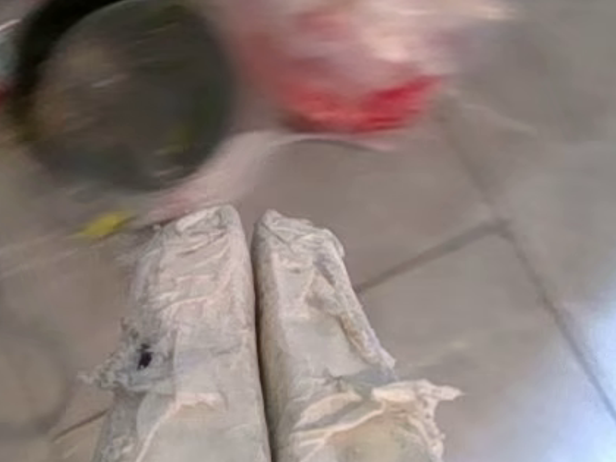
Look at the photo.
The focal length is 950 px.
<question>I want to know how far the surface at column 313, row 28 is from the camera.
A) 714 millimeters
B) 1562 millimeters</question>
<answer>A</answer>
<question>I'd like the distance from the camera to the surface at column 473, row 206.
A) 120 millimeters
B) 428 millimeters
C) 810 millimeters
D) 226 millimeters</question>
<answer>C</answer>
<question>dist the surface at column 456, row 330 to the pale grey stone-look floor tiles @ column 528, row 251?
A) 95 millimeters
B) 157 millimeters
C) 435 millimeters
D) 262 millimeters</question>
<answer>A</answer>
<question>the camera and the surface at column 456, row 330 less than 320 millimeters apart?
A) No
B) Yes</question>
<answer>A</answer>
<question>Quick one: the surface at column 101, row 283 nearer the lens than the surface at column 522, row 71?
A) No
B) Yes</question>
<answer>B</answer>
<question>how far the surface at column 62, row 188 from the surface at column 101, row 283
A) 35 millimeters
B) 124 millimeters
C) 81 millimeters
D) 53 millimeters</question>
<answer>C</answer>
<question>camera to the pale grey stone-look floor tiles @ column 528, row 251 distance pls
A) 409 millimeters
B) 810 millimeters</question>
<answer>B</answer>
